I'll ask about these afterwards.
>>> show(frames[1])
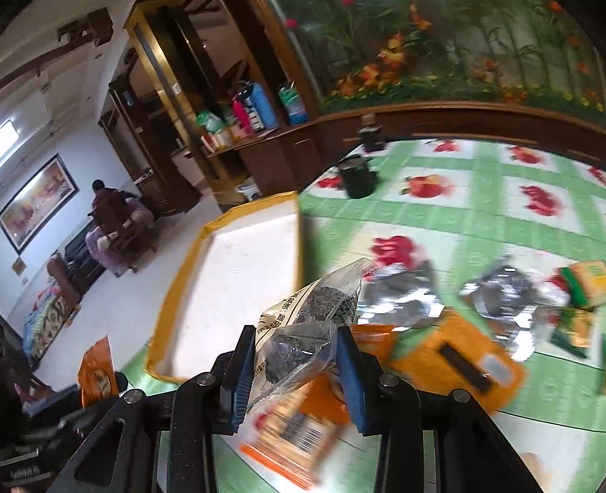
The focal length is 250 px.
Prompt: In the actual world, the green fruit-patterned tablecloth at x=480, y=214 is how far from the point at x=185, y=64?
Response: 229 centimetres

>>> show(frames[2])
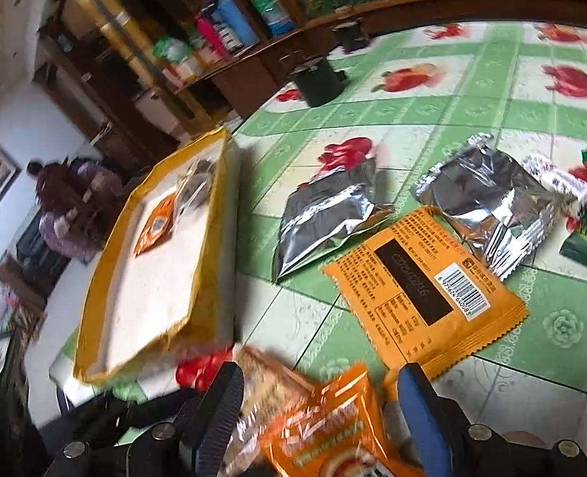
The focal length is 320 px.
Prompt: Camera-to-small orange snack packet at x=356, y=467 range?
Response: 11 centimetres

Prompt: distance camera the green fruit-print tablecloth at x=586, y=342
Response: 10 centimetres

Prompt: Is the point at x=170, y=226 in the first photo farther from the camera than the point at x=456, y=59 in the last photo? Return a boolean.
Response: True

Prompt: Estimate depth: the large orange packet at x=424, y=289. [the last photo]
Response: 15 centimetres

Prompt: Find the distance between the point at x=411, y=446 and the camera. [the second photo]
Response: 12 centimetres

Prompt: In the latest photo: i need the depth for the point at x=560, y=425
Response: 8 centimetres

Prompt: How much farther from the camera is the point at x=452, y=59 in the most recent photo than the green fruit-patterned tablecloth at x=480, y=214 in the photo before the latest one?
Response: 7 centimetres

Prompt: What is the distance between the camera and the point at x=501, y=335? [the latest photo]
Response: 13 centimetres

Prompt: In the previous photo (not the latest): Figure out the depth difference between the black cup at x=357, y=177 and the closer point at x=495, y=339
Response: 24 centimetres

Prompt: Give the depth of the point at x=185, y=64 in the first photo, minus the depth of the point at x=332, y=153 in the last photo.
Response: 120 centimetres

